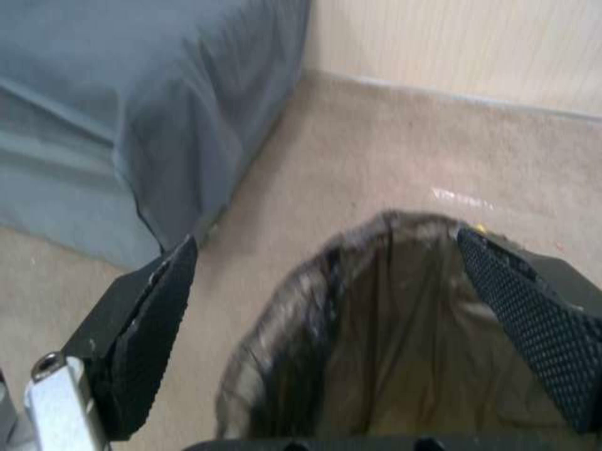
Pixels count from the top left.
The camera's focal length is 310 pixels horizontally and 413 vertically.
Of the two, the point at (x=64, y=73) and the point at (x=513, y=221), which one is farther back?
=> point at (x=513, y=221)
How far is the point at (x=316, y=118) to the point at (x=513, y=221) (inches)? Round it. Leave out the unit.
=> 20
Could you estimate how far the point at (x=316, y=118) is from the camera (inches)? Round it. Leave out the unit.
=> 35
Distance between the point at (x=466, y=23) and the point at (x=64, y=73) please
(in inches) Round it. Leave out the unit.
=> 39
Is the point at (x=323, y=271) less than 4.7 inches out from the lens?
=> no
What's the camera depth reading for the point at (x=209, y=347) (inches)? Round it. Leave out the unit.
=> 19
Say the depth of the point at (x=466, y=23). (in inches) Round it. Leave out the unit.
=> 35
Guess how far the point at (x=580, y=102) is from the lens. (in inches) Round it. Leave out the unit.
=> 36
